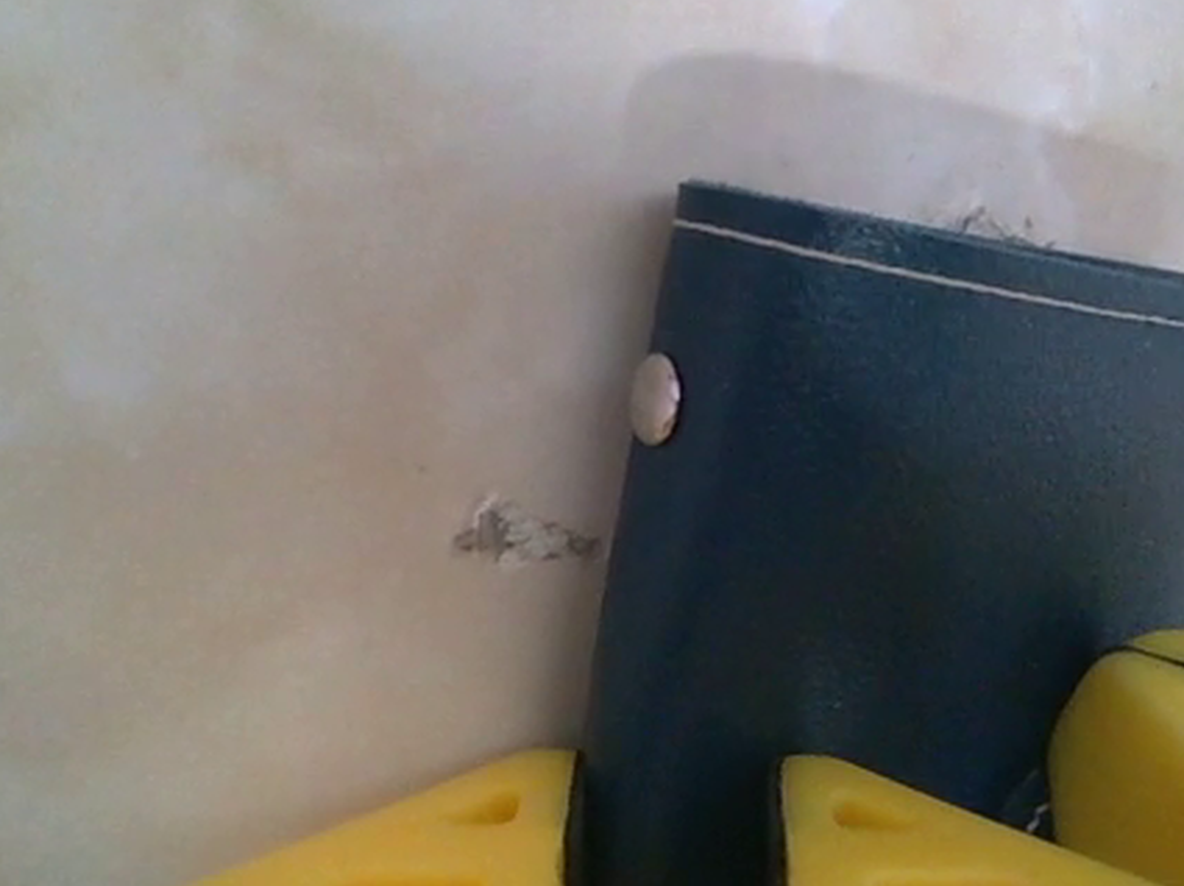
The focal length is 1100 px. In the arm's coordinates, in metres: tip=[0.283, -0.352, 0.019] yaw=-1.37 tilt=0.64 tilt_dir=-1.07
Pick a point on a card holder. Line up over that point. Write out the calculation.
Card holder: at (912, 541)
Where the gripper would land: (679, 810)
Offset right in the image ~ 0.016 m
Offset up in the image ~ 0.024 m
Image right, in the arm's axes = (cos(yaw), sin(yaw)) = (cos(-1.37), sin(-1.37)) = (0.199, -0.980)
Image up, in the arm's axes = (-sin(yaw), cos(yaw)) = (0.980, 0.199)
Move = offset right * image right + offset up * image up = 0.016 * (0.199, -0.980) + 0.024 * (0.980, 0.199) = (0.027, -0.011) m
Goal = tip + move = (0.283, -0.352) + (0.027, -0.011) = (0.310, -0.363) m
Distance to move = sqrt(0.027**2 + (-0.011)**2) = 0.029 m
Lined up already (within 0.02 m)? 0.029 >= 0.02, so no
